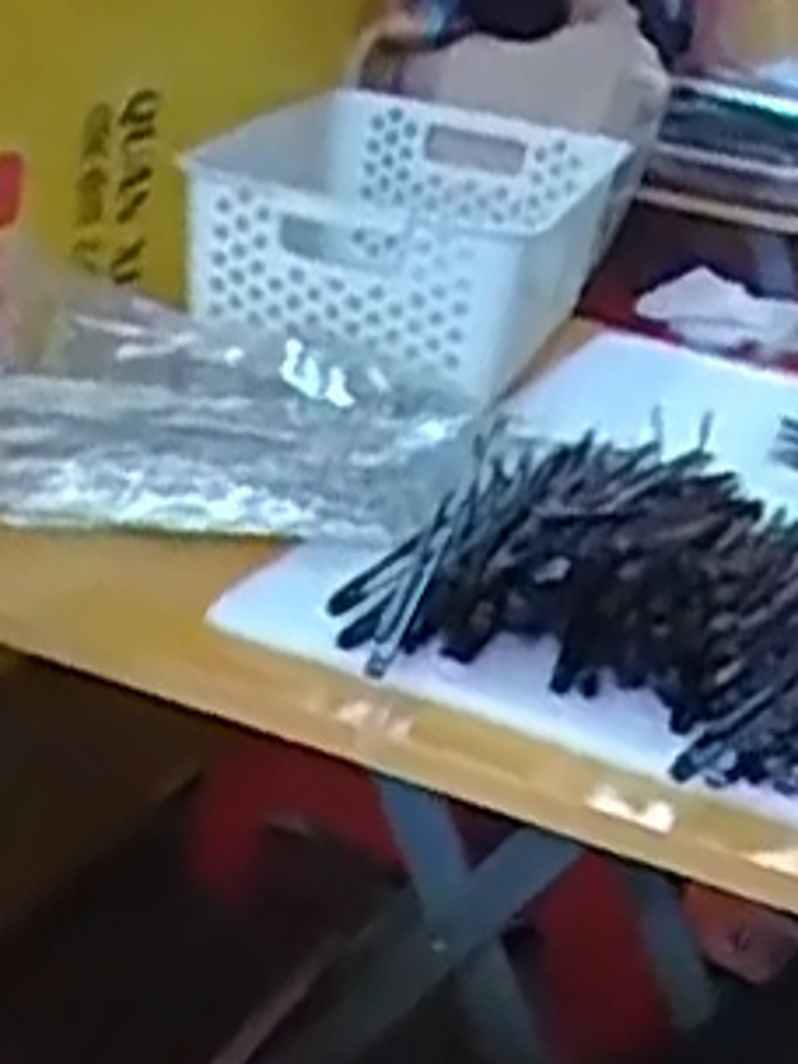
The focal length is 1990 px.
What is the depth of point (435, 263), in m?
1.149
